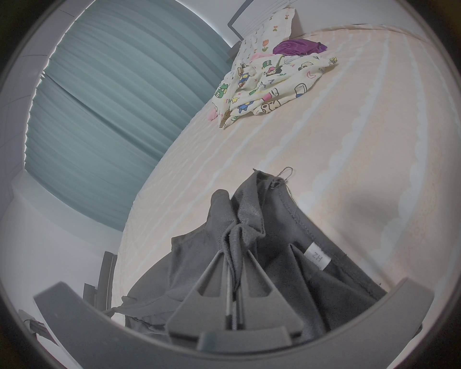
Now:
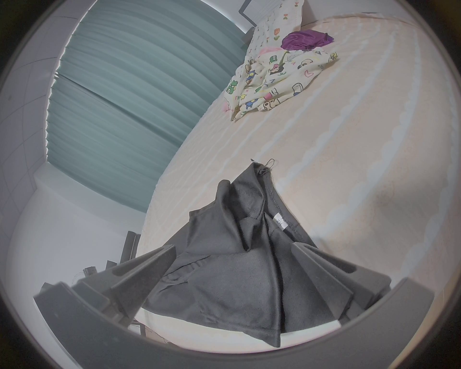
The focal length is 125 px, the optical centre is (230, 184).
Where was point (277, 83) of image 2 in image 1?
[277, 84]
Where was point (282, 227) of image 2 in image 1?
[323, 263]
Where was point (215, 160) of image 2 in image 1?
[201, 173]
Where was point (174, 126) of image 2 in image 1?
[155, 138]
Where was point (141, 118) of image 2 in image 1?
[121, 129]
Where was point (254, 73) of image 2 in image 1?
[248, 75]
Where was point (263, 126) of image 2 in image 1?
[263, 130]
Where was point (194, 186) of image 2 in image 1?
[176, 205]
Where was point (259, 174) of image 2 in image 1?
[271, 187]
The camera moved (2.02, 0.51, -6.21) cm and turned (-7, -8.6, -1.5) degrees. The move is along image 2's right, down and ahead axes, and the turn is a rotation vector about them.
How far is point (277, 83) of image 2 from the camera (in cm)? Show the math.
Same point in image 1: (277, 84)
Lens distortion: too large to triangulate
Depth ≈ 21.4 cm
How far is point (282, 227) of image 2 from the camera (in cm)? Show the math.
Same point in image 1: (323, 263)
Lens distortion: too large to triangulate
Depth ≈ 12.9 cm
